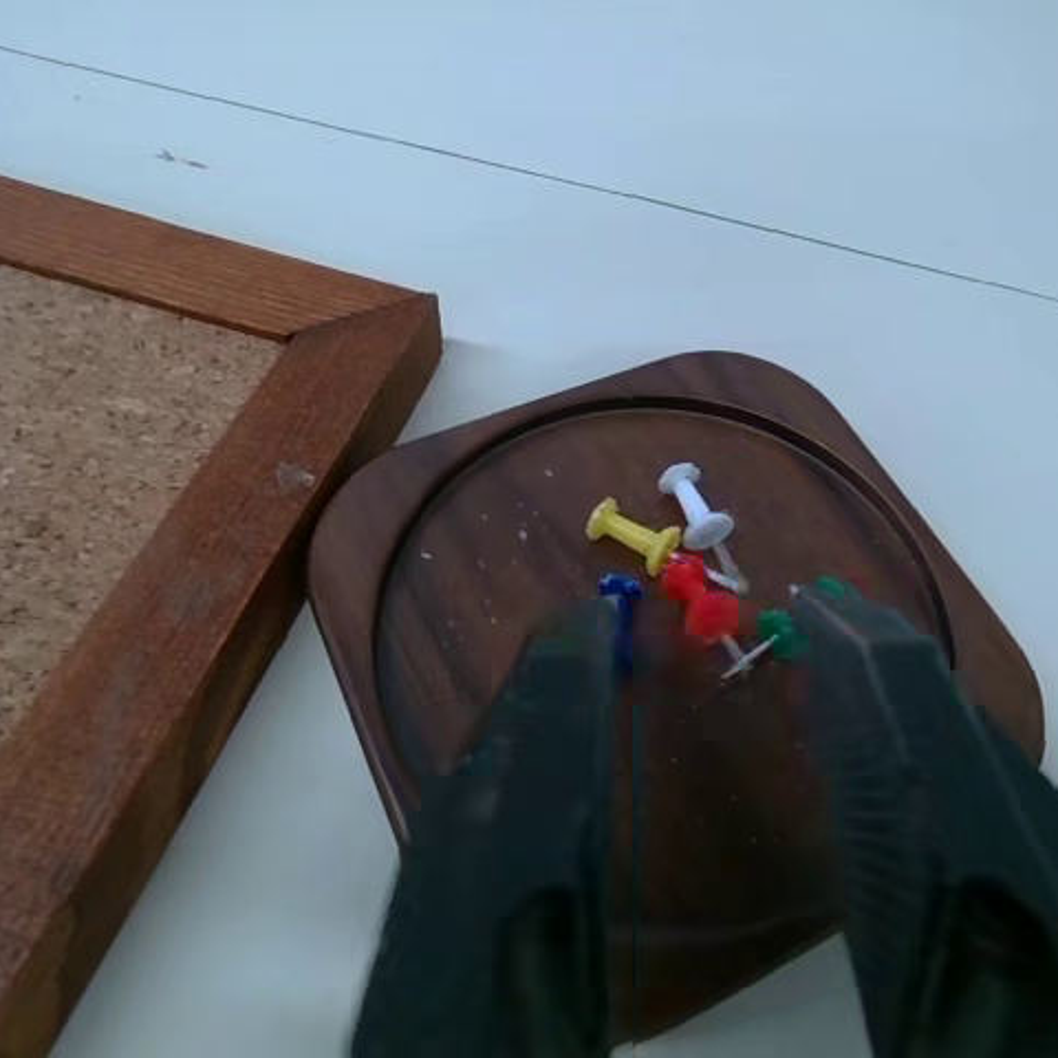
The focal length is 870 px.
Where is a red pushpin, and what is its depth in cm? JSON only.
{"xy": [713, 611], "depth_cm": 12.4}
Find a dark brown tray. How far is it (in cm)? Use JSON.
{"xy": [448, 545], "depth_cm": 12.8}
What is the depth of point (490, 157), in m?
0.19
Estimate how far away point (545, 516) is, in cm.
13.3
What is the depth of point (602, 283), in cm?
17.5
